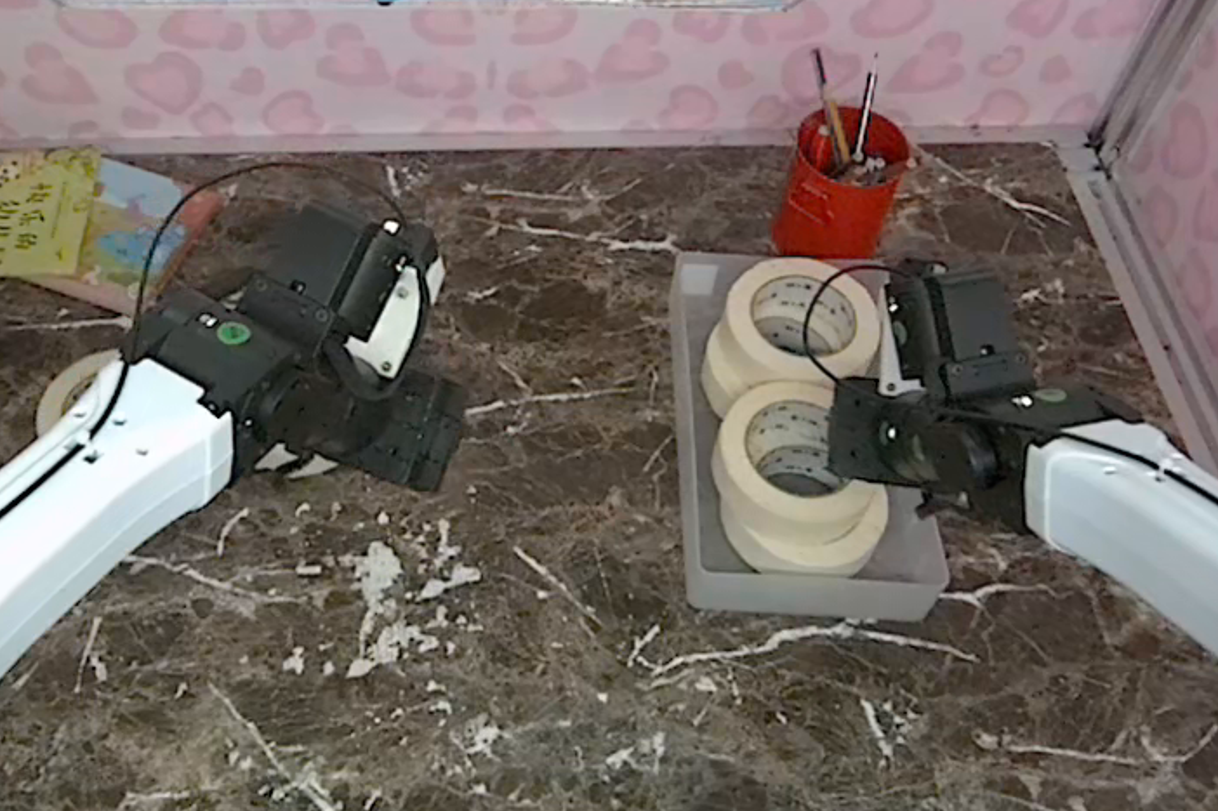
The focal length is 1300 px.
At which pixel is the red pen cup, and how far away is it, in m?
(826, 209), 1.066 m
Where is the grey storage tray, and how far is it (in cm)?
(907, 568), 95.2 cm
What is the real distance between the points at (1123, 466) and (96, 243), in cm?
83.1
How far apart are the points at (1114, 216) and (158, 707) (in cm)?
94.9
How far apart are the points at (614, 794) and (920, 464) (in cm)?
30.0
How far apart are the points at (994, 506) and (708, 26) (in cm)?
61.2
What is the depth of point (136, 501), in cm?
53.5
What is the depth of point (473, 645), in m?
0.922
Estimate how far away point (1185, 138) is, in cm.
117.9
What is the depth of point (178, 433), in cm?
55.0
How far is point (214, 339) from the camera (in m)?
0.596
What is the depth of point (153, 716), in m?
0.892
